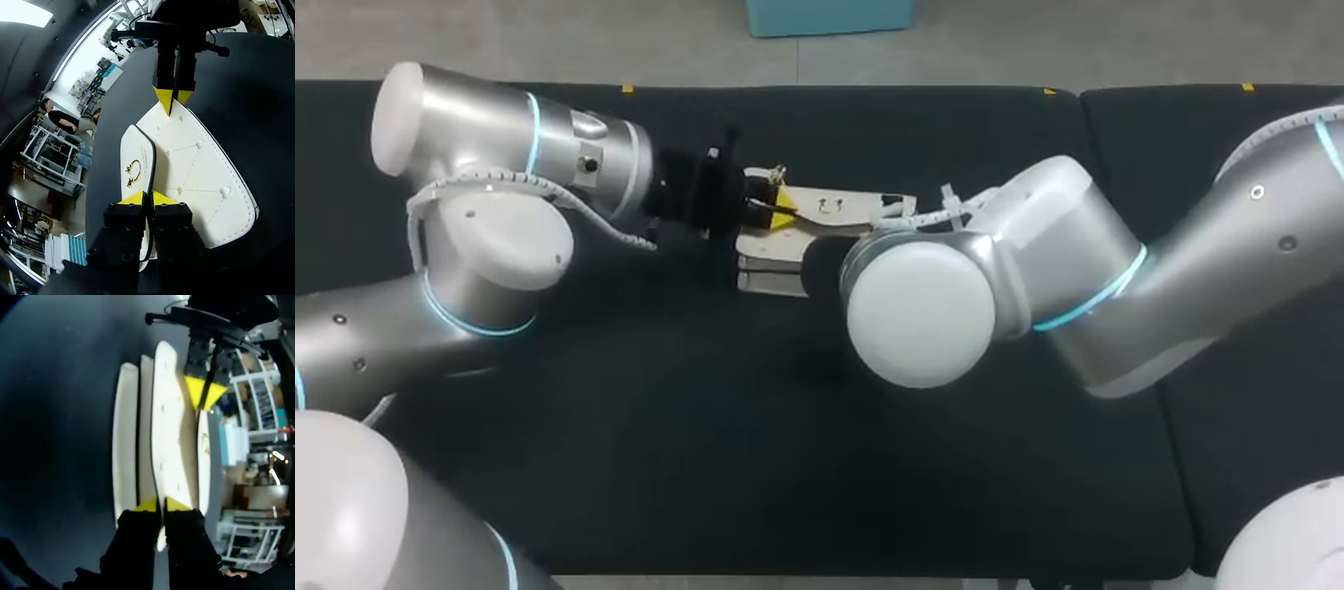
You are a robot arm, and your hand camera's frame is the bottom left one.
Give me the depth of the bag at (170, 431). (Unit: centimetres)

12.2 centimeters

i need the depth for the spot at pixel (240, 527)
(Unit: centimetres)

183.0 centimeters

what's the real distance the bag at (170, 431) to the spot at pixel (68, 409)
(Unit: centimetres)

9.9 centimeters

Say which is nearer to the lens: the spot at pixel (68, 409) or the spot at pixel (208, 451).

the spot at pixel (68, 409)

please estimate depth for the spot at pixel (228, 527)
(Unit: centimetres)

228.8 centimeters

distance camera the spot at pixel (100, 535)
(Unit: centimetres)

10.5 centimeters

